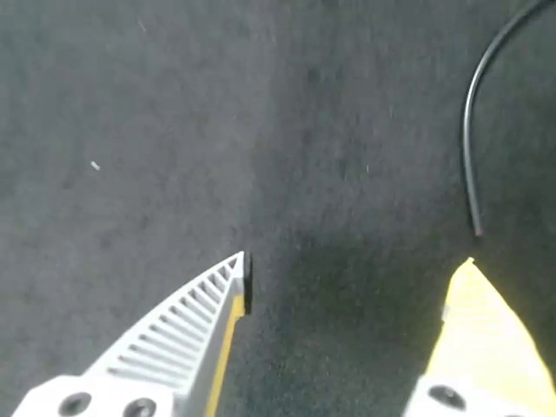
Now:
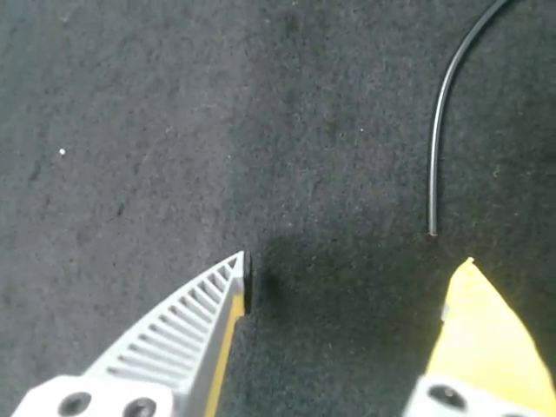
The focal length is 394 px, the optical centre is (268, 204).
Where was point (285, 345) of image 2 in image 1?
[286, 352]
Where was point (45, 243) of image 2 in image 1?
[70, 247]
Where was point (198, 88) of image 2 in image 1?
[225, 119]
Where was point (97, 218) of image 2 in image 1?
[122, 227]
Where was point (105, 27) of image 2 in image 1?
[146, 60]
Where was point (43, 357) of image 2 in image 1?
[55, 354]
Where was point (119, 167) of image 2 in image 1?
[147, 182]
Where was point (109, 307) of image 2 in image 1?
[125, 309]
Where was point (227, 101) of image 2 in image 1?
[249, 133]
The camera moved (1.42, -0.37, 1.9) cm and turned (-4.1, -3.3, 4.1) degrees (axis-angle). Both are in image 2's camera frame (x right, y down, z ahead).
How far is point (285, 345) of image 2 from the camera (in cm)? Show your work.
In image 1: (286, 352)
Lens distortion: small
With the camera's turn undone = (286, 352) rotated by (4.1, 3.3, -4.1) degrees = (317, 319)
Disparity in x = 317 - 285 = 32 px
Pixels from centre = 317 - 268 = 49 px
Depth = (focal length * move right - pixels from centre * move ahead) / disparity = (394 * 1.42 - 49 * 1.9) / 32 = (559.48 - 93.1) / 32 = 466.38 / 32 = 14.6 cm
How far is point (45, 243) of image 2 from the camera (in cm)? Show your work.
In image 1: (70, 247)
Lens distortion: small
With the camera's turn undone = (70, 247) rotated by (4.1, 3.3, -4.1) degrees = (101, 231)
Disparity in x = 101 - 45 = 56 px
Pixels from centre = 101 - 268 = -167 px
Depth = (focal length * move right - pixels from centre * move ahead) / disparity = (394 * 1.42 - (-167) * 1.9) / 56 = (559.48 - (-317.3)) / 56 = 876.78 / 56 = 15.7 cm
